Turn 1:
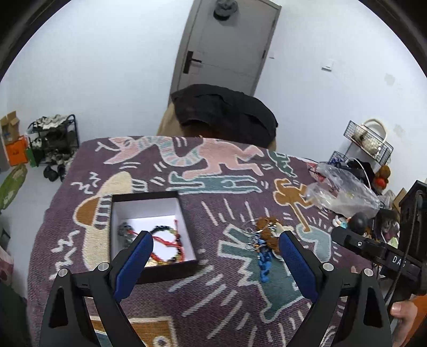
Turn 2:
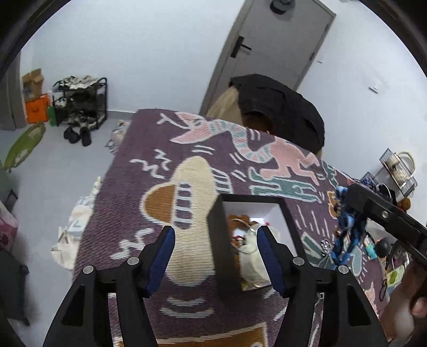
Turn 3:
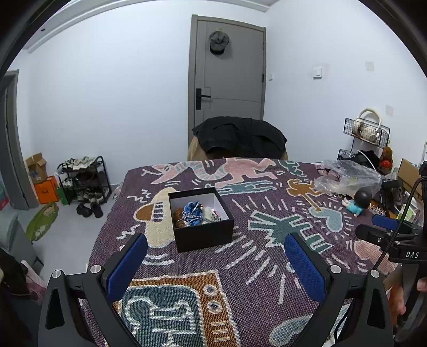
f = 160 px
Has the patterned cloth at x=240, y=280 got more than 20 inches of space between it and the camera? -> No
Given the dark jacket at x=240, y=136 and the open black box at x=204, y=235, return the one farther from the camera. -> The dark jacket
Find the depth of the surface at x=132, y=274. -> 3.1 inches
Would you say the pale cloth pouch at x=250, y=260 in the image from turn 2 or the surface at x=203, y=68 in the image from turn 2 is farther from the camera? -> The surface at x=203, y=68 in the image from turn 2
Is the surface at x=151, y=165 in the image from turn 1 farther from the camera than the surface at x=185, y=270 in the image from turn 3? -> Yes
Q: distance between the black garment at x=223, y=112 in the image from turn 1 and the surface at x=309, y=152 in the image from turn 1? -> 29.0 inches
